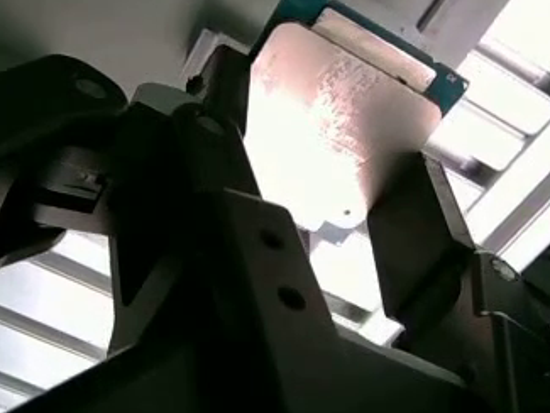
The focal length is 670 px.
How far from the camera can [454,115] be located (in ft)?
0.737

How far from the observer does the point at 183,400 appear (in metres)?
0.072

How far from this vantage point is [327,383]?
72 mm

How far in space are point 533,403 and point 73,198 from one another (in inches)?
2.86

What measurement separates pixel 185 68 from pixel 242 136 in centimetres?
8.4

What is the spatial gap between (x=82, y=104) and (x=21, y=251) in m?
0.024

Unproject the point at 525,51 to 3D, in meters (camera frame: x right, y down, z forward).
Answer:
(0.080, -0.049, 0.211)

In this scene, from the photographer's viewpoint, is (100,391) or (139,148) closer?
(100,391)

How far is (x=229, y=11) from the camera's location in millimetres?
199

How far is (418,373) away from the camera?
0.089 m

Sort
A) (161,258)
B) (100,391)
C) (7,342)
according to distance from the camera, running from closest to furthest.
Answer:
(100,391) < (161,258) < (7,342)

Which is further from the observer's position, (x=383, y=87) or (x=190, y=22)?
(x=190, y=22)

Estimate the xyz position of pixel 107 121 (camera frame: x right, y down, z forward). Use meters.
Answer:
(-0.027, -0.014, 0.106)

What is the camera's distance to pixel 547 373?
0.310 ft

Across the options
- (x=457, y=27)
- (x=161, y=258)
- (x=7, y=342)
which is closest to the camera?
(x=161, y=258)

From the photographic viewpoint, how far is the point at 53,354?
0.298 meters

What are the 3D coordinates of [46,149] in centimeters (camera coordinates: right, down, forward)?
(-3.4, -0.8, 9.9)

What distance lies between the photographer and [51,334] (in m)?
0.293

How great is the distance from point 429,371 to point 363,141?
6.7cm

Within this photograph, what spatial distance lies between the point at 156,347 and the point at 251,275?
0.014 metres

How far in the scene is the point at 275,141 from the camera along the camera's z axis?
0.481 feet

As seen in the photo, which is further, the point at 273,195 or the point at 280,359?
the point at 273,195

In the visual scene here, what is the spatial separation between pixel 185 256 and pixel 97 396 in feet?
0.087
